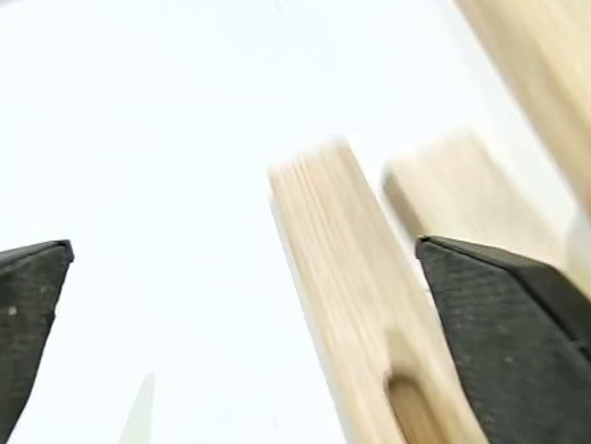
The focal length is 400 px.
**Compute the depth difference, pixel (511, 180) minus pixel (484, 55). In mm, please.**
-53mm

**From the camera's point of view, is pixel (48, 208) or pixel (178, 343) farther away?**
Pixel (48, 208)

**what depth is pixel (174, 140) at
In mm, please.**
205mm

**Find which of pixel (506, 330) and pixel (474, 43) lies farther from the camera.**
Pixel (474, 43)

